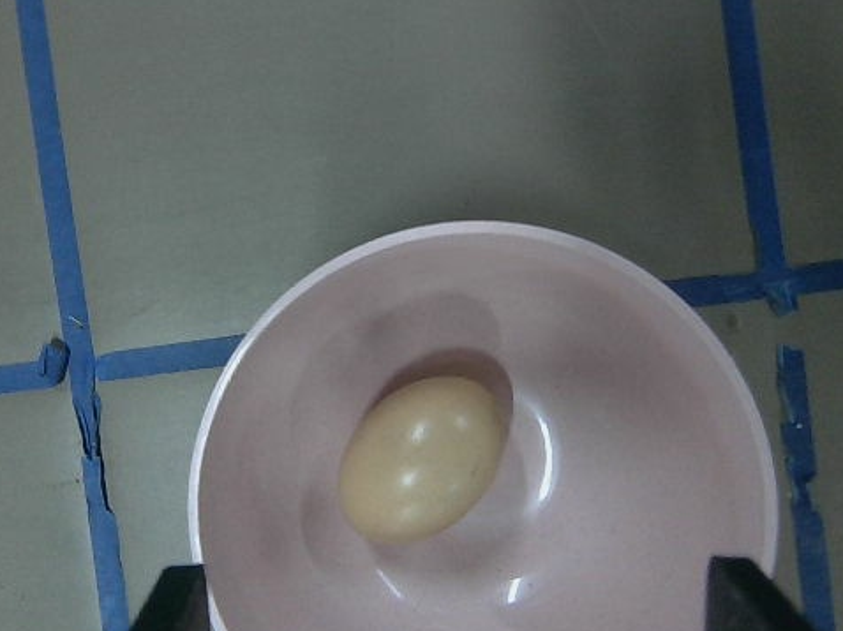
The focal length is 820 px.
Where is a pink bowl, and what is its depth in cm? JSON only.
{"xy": [561, 596], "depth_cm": 25.9}
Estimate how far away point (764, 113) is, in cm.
27.0
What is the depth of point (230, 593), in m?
0.221
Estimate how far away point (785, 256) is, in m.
0.271
